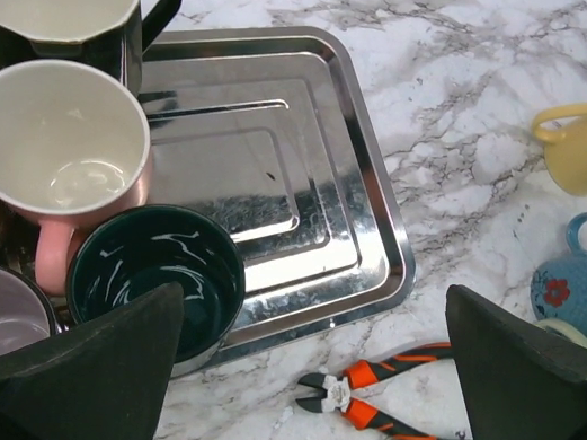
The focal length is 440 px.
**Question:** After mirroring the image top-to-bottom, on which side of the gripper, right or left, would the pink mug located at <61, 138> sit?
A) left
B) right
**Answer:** A

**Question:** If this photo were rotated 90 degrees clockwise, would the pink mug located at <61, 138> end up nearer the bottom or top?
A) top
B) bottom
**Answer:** A

